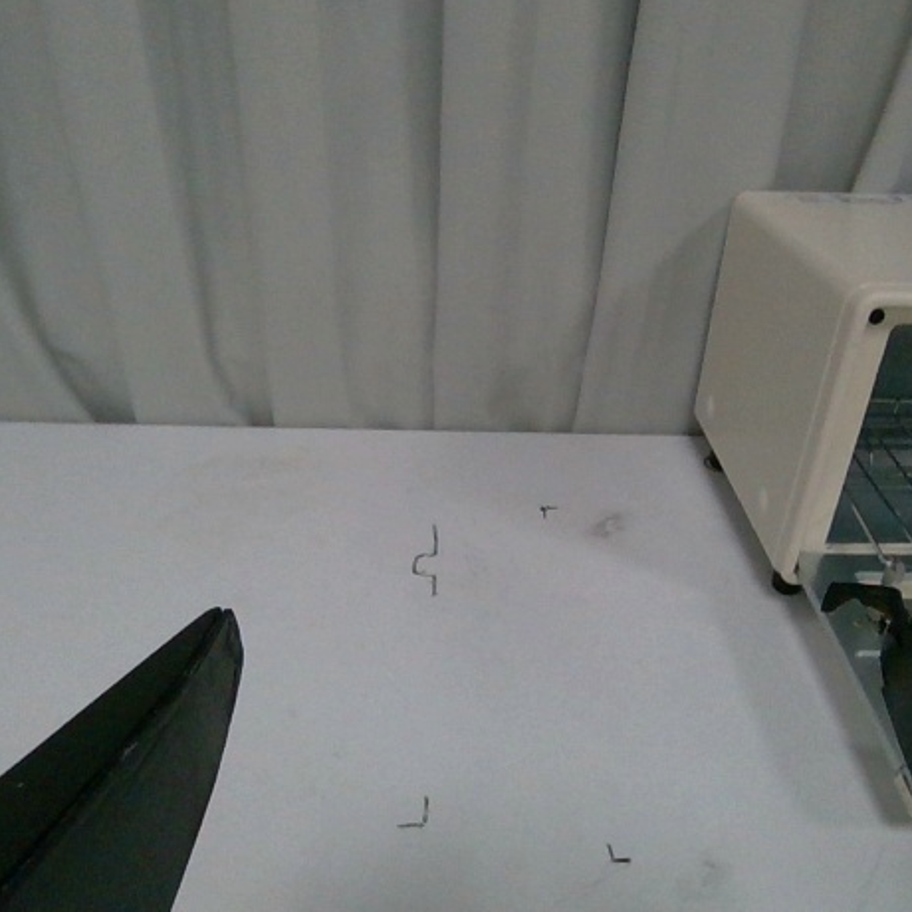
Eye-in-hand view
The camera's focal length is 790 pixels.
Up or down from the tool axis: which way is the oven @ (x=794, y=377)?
Down.
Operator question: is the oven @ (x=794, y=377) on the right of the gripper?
Yes.
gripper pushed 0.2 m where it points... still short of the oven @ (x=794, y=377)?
Yes.
